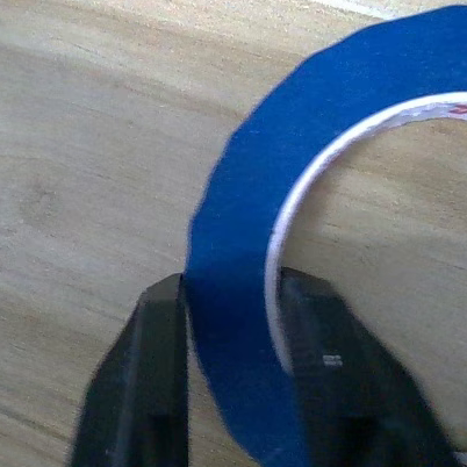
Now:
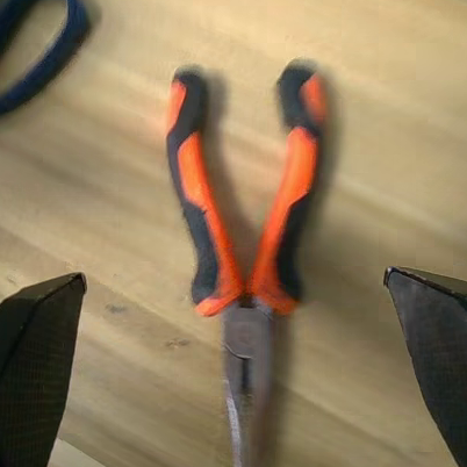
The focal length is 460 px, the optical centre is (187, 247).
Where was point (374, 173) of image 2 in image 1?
out of view
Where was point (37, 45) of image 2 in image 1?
out of view
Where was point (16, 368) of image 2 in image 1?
on the gripper
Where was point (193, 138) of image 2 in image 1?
out of view
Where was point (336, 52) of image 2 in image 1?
out of view
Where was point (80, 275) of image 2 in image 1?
on the gripper
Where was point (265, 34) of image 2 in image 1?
out of view
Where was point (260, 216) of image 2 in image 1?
out of view
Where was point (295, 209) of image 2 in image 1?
out of view
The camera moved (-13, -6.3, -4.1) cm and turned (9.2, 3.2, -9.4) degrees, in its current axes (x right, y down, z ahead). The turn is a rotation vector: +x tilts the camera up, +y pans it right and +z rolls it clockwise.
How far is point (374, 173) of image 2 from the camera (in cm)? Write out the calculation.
Match in image 1: out of view, so can't triangulate
Estimated depth ≈ 17.6 cm
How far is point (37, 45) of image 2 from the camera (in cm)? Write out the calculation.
Match in image 1: out of view, so can't triangulate
Estimated depth ≈ 19.5 cm
